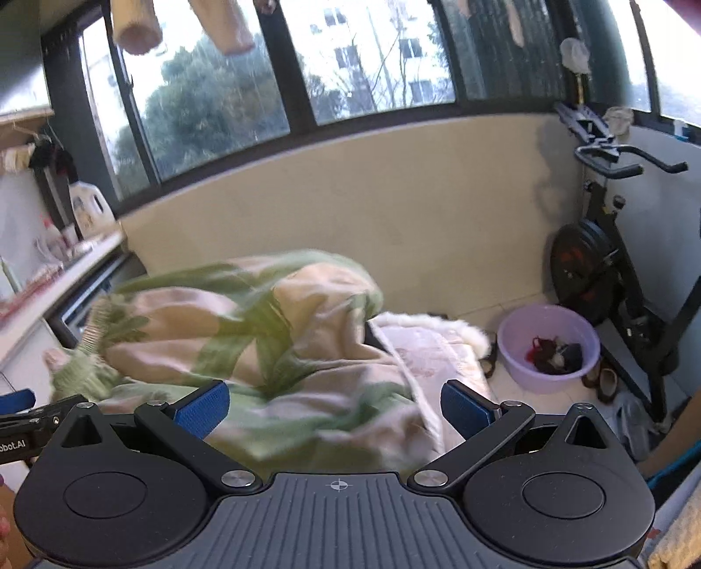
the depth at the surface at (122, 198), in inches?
52.2 in
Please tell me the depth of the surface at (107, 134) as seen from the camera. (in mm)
1143 mm
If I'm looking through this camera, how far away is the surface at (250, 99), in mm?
1164 mm
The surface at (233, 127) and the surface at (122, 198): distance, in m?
0.682 m
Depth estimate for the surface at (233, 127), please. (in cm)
122.3 cm
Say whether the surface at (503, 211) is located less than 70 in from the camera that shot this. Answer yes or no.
Yes
